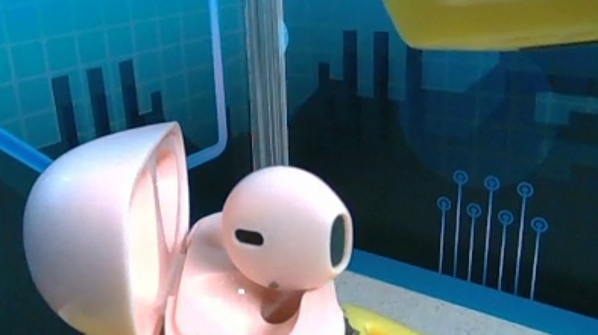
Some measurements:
- If the image were rotated by 180 degrees, would the pink earbud at 286,228 lie to the right or left of the lid?
a: right b: left
- b: left
- In a mirror-image copy of the picture, is the pink earbud at 286,228 farther right than the lid?
a: no b: yes
- a: no
